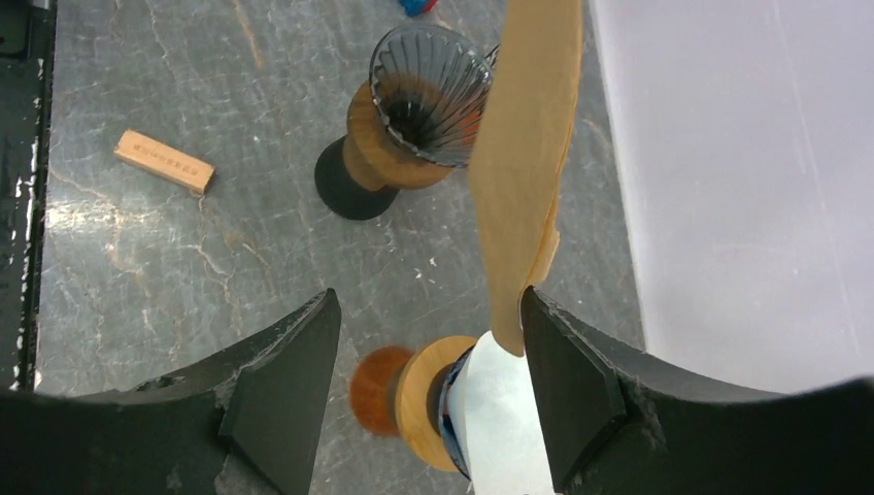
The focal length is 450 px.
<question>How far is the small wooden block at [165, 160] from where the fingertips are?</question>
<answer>Around 35.0 centimeters to the small wooden block at [165, 160].</answer>
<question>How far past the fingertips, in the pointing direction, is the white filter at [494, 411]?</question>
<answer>Close to 2.4 centimeters.</answer>
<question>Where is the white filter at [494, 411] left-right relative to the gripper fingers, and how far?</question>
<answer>4.2 centimeters to the right, roughly.</answer>
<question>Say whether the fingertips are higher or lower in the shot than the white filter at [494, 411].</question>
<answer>In the shot, the fingertips appear higher than the white filter at [494, 411].</answer>
